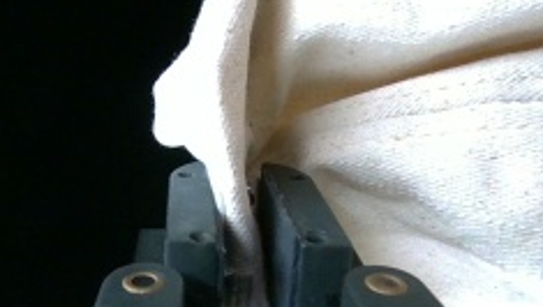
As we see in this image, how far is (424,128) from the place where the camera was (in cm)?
12.2

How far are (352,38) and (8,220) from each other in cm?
106.9

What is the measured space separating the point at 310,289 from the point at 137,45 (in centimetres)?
113.7

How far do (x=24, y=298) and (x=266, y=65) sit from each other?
1.116m

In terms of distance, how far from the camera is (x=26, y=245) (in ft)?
3.368

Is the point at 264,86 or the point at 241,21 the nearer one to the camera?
the point at 241,21

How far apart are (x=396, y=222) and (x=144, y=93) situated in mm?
1083

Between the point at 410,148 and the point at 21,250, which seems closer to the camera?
the point at 410,148

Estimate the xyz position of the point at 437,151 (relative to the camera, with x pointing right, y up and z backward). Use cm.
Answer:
(3.7, 0.0, -12.1)

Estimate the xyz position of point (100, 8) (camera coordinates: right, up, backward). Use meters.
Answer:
(-0.380, 0.325, -1.085)

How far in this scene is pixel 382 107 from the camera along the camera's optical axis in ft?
0.413

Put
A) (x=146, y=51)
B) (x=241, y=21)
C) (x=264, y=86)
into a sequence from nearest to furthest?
(x=241, y=21) → (x=264, y=86) → (x=146, y=51)

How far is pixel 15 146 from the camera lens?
997mm

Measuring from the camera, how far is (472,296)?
14.5 centimetres

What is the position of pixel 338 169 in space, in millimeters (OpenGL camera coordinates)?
(16, -4, -128)

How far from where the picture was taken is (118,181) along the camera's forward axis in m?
1.137

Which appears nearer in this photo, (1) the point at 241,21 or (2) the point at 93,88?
(1) the point at 241,21

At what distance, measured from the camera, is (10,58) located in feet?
3.213

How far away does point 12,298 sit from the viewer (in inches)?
40.08

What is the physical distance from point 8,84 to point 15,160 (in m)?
0.161

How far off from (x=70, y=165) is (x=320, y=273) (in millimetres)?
1089

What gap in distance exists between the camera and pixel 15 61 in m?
0.986

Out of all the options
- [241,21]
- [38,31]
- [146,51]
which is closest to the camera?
[241,21]
